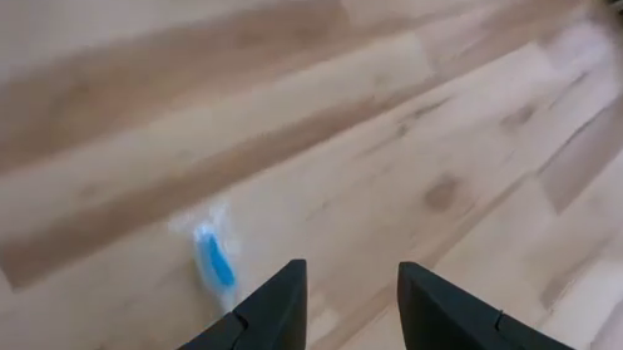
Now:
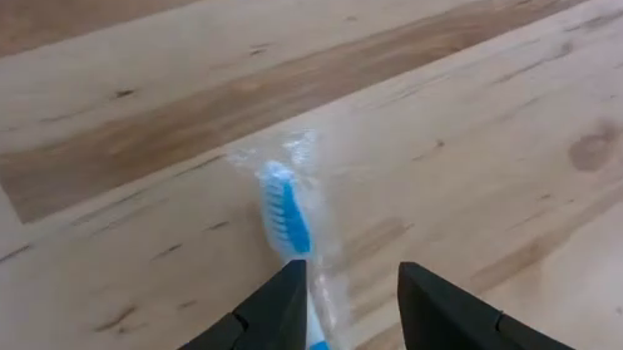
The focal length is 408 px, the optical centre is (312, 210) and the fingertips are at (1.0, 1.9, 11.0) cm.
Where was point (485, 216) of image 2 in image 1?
[370, 251]
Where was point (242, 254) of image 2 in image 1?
[183, 298]
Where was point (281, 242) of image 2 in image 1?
[213, 281]
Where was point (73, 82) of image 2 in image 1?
[53, 186]
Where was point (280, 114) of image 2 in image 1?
[203, 193]
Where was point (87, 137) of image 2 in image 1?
[63, 223]
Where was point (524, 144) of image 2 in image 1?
[389, 197]
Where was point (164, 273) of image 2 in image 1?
[126, 318]
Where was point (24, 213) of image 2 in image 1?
[15, 282]
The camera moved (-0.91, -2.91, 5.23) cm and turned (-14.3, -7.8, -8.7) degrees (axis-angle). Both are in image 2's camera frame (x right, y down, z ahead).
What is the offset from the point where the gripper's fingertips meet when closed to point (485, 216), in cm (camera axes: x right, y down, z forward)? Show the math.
Match in image 1: (370, 251)
Lens distortion: small
Corrected for the turn = (370, 251) rotated by (14.3, 7.8, 8.7) degrees = (429, 162)
Disparity in x = 429 − 485 = -56 px
Pixels from centre = 429 − 312 = 117 px
Depth = (focal length × move right − pixels from centre × move ahead) ÷ disparity = (408 × (-0.91) − 117 × 5.23) ÷ (-56) = (-371.28 − 611.91) ÷ (-56) = -983.19 ÷ (-56) = 17.6 cm
Right of the camera = (x − centre x) × depth ÷ focal length = (485 − 312) × 17.6 ÷ 408 = 7.5 cm
Down from the camera = (y − centre y) × depth ÷ focal length = (216 − 210) × 17.6 ÷ 408 = 0.3 cm
From the fingertips = (right, down, depth) − fingertips = (7.5, 0.3, 17.6) − (1.0, 1.9, 11.0) = (6.5, -1.6, 6.6) cm
Between the fingers? no
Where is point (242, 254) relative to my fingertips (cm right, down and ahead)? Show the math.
Match in image 1: (183, 298)
Lens distortion: small
Corrected for the turn = (183, 298) rotated by (14.3, 7.8, 8.7) degrees = (240, 179)
Disparity in y = 179 − 254 = -75 px
Pixels from centre = 179 − 210 = -31 px
Depth = (focal length × move down − pixels from centre × move ahead) ÷ disparity = (408 × (-2.91) − (-31) × 5.23) ÷ (-75) = (-1187.28 − (-162.13)) ÷ (-75) = -1025.15 ÷ (-75) = 13.7 cm
Right of the camera = (x − centre x) × depth ÷ focal length = (242 − 312) × 13.7 ÷ 408 = -2.4 cm
Down from the camera = (y − centre y) × depth ÷ focal length = (254 − 210) × 13.7 ÷ 408 = 1.5 cm
From the fingertips = (right, down, depth) − fingertips = (-2.4, 1.5, 13.7) − (1.0, 1.9, 11.0) = (-3.4, -0.4, 2.7) cm
Between the fingers? no
